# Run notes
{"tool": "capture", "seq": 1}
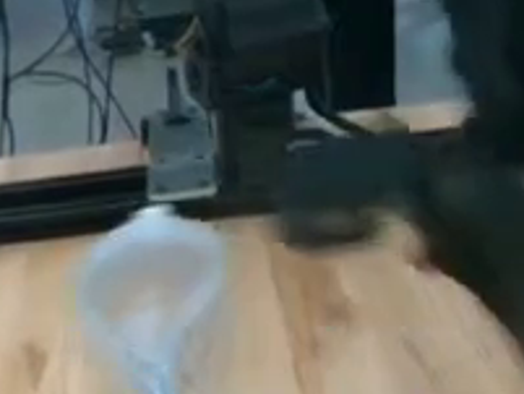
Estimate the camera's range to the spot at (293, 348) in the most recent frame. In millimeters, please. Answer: Roughly 480 mm
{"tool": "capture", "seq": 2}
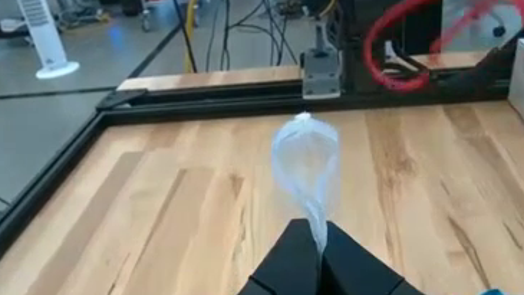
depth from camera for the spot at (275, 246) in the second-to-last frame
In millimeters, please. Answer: Roughly 586 mm
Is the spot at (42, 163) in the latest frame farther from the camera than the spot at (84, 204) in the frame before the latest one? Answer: Yes
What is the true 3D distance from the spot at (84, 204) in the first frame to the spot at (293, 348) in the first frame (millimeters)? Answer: Roughly 236 mm
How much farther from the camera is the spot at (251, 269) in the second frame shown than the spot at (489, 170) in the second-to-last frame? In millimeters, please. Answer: 128 mm
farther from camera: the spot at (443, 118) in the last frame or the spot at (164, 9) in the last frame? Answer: The spot at (164, 9) in the last frame
